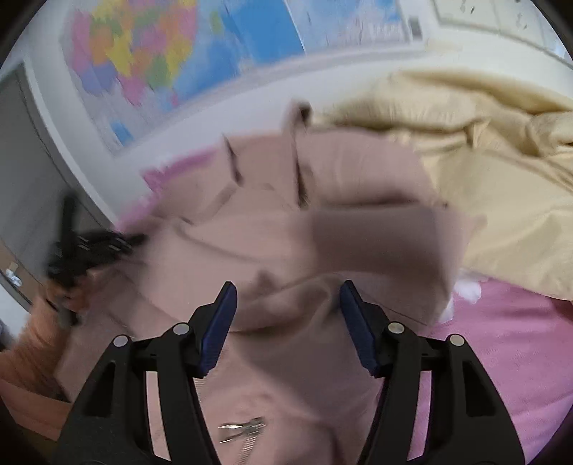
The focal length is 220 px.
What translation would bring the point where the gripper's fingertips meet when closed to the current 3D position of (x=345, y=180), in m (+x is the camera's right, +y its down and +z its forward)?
(0.046, -0.080, 0.043)

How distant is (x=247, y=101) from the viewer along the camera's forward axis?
0.30 metres

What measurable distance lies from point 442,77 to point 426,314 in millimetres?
197

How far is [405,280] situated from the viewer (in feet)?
0.37

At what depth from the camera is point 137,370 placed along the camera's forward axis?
0.186ft

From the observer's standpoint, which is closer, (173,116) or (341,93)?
(341,93)

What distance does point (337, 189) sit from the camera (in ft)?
0.59

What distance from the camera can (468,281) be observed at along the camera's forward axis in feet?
0.41

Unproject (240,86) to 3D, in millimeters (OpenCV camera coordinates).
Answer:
(-73, -230, 282)

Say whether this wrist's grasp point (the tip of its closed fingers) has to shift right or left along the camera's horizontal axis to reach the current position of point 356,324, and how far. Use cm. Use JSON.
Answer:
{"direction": "right", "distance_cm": 2.9}

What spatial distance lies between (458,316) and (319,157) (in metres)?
0.17

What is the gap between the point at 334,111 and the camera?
0.20 metres

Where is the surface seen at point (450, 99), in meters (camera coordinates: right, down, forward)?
(0.132, -0.110, 0.117)

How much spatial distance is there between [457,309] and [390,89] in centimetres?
19.5

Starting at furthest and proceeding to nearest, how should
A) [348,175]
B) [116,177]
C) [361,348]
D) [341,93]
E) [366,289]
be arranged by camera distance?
[116,177] > [341,93] > [348,175] > [366,289] > [361,348]

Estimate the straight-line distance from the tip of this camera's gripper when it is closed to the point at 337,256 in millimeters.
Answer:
42

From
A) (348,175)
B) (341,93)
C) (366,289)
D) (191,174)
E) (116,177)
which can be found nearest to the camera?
(366,289)

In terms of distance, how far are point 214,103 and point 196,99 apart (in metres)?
0.04

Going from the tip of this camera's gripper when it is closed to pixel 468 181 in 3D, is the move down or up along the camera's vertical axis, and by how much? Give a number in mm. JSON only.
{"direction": "up", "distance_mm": 79}

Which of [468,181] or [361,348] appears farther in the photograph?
[468,181]

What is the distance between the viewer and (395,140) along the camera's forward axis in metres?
0.17

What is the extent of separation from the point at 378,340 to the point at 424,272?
59 mm

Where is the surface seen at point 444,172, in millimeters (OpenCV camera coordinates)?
(134, -53, 149)

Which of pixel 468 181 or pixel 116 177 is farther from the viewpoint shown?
pixel 116 177

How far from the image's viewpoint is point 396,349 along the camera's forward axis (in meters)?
0.06

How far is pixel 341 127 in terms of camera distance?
0.693 feet

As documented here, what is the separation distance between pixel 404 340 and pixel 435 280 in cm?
5.6
